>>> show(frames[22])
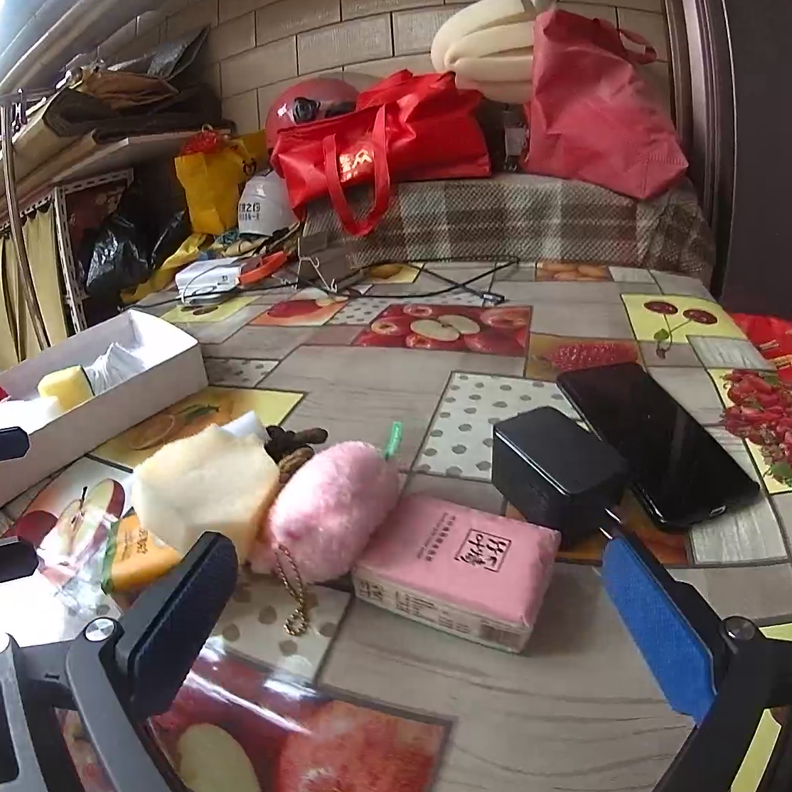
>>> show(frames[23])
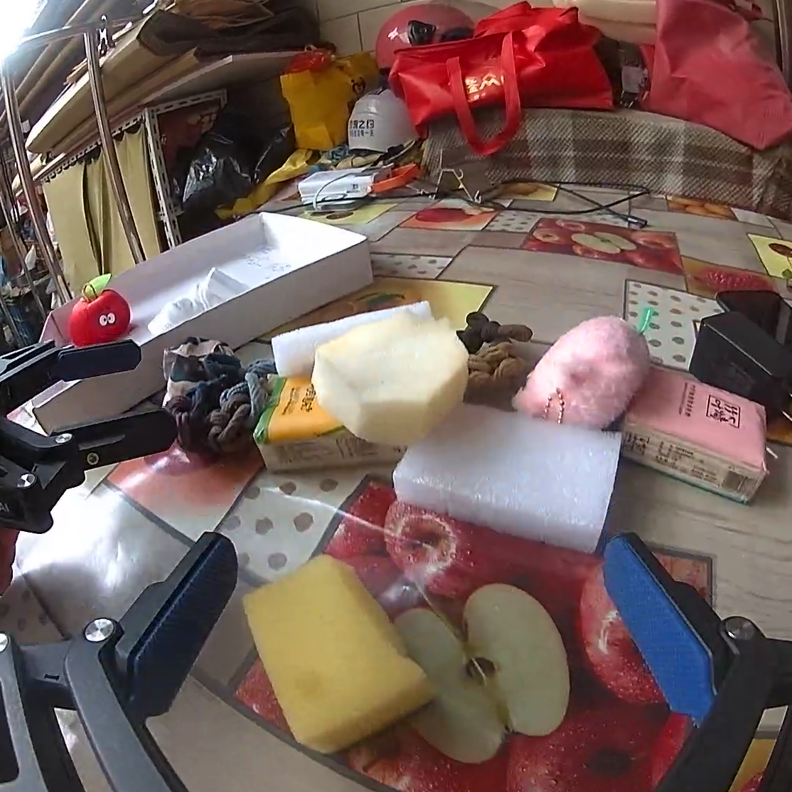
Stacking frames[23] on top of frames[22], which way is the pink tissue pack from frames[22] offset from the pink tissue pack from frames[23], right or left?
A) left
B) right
A
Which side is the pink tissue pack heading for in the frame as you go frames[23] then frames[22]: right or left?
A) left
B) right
A
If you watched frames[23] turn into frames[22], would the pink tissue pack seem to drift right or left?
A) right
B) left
B
